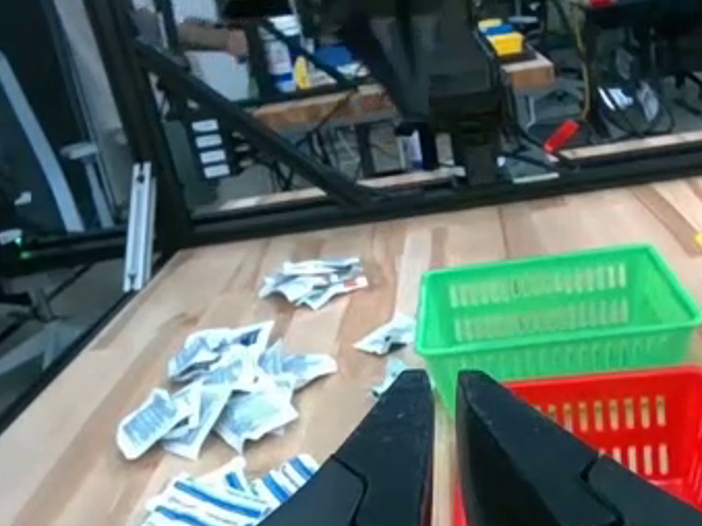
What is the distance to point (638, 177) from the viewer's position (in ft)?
2.343

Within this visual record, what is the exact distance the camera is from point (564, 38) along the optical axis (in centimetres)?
372.9

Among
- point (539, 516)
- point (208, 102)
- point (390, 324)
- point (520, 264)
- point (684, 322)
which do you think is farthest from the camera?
point (208, 102)

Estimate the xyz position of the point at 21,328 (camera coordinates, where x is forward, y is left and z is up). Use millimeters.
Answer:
(2847, 1358, -274)

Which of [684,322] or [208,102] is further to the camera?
[208,102]

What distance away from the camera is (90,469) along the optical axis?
41.6cm

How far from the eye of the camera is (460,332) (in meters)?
0.458

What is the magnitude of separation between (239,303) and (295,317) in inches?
3.01

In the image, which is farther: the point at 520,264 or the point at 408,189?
the point at 408,189

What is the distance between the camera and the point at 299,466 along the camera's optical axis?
368mm

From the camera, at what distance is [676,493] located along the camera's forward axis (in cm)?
29.2

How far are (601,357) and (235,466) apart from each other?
20.7cm

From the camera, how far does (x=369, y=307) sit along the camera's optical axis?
0.555 meters

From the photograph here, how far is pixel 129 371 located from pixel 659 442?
1.285 ft

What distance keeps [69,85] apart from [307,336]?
2.613m

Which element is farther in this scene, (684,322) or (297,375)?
(297,375)

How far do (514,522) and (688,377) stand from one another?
0.838 ft

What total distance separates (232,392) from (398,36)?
0.250 m

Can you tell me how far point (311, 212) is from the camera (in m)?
0.783

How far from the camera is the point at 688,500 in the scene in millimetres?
286

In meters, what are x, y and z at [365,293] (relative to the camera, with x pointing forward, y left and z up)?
(0.584, -0.014, -0.027)

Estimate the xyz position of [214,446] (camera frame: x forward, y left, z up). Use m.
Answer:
(0.414, 0.083, -0.113)

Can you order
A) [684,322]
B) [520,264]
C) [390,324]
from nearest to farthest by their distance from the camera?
1. [684,322]
2. [520,264]
3. [390,324]
